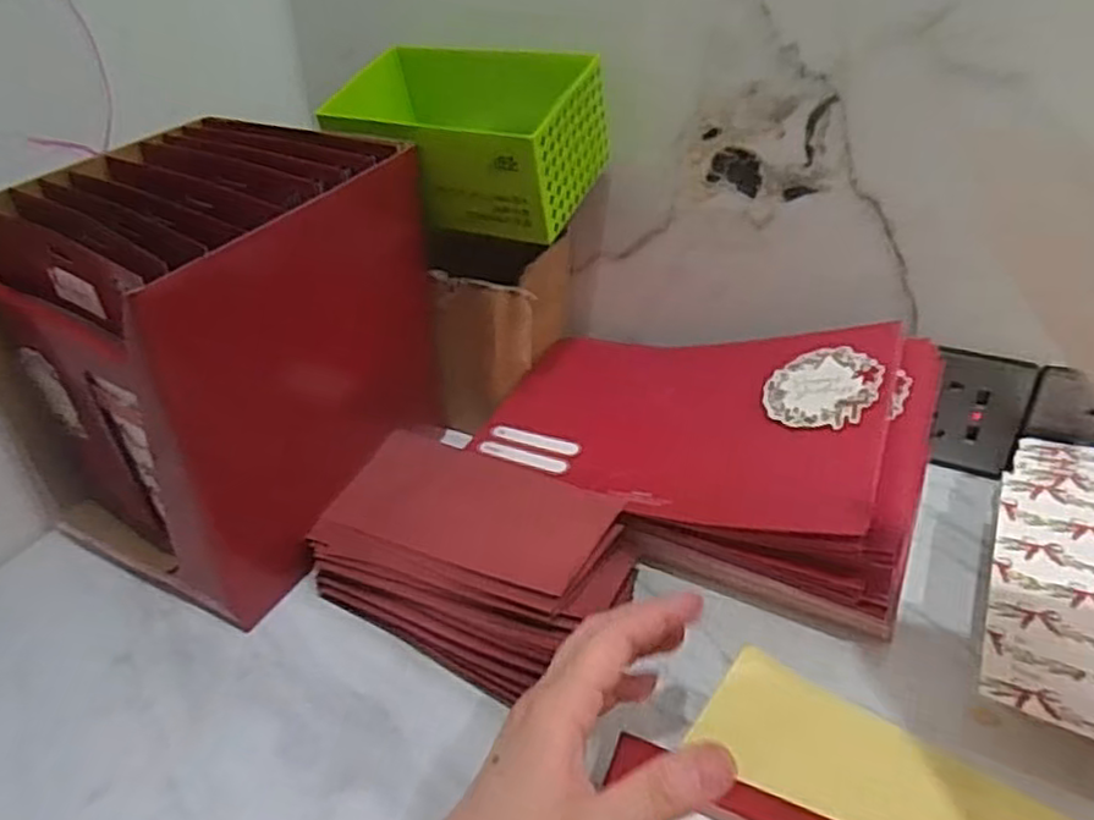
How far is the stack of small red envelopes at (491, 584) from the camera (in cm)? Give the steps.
Endpoints: (375, 454), (625, 601)
Actual size ≈ 18.2 cm
Apparent size = √((625 − 375)² + (601 − 454)²) = 290 px
Focal length ≈ 810 px
Depth = focal length × actual size / apparent size = 810 × 18.2 / 290 = 50.8 cm
